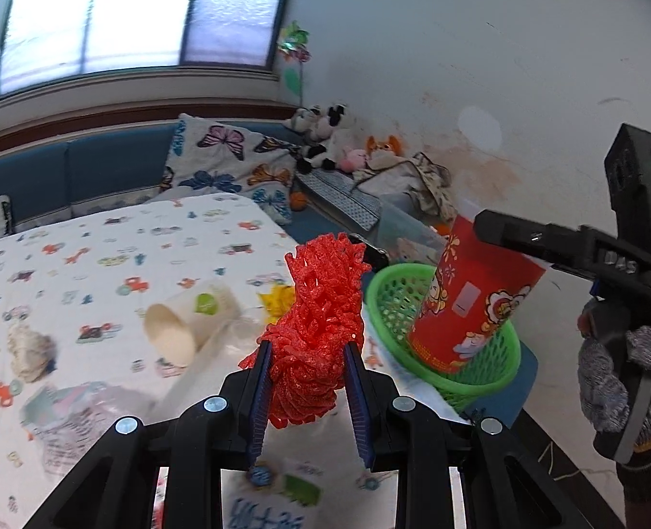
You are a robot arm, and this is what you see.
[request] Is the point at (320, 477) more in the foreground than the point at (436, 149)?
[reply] yes
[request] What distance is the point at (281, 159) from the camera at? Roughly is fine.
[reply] 129 cm
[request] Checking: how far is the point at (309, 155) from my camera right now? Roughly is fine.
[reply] 139 cm
